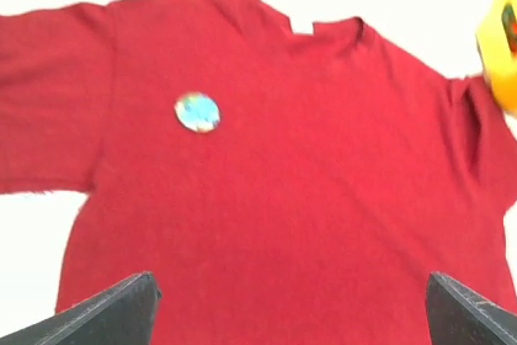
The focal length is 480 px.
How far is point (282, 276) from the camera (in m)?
0.47
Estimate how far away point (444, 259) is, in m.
0.56
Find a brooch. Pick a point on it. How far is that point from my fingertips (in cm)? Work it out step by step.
Where the fingertips would meet: pixel (289, 287), depth ≈ 14.9 cm
Brooch: pixel (197, 112), depth ≈ 49.6 cm
Forward = object depth - fingertip depth = 49.6 - 14.9 = 34.7 cm
Right of the fingertips ≈ -10.9 cm
Down from the fingertips ≈ -13.6 cm
Distance = √(forward² + right² + down²) = √(34.7² + (-10.9)² + (-13.6)²) = 38.8 cm
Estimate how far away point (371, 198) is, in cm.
54.6
